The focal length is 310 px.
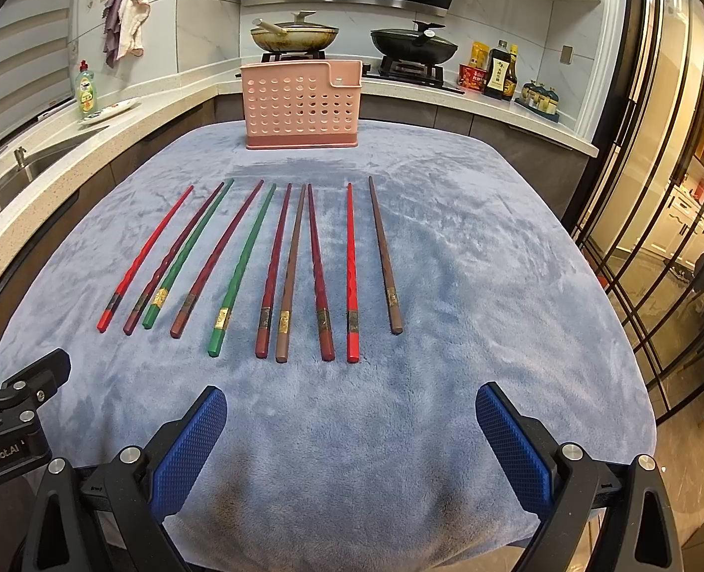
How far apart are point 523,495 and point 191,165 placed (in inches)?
20.62

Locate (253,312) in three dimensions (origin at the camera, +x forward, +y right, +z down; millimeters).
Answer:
(220, -72, 19)

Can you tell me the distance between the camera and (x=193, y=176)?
1.260ft

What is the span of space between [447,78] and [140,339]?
1515mm

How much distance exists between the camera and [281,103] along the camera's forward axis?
0.403m

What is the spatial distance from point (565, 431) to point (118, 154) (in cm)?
71.7

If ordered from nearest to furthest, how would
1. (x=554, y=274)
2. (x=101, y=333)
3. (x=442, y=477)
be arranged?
(x=442, y=477), (x=101, y=333), (x=554, y=274)

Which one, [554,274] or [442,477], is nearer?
[442,477]

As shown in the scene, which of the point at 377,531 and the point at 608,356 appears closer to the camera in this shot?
the point at 377,531

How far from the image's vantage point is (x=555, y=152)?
84.4 centimetres

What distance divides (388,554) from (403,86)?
96.8 centimetres

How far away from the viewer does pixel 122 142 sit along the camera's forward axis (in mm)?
408

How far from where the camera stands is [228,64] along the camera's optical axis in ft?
3.253

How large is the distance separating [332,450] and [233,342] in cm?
10.0

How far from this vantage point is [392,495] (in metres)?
0.136

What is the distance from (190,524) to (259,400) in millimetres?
89

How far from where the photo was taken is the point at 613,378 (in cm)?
18.8

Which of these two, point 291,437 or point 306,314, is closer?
point 291,437

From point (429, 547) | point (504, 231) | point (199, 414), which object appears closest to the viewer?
point (199, 414)

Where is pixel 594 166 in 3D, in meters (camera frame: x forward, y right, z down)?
(0.853, 0.937, -0.482)

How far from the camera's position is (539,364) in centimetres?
19.9

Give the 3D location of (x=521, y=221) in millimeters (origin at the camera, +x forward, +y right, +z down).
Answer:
(347, 216, -86)

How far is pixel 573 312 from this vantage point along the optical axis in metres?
0.241
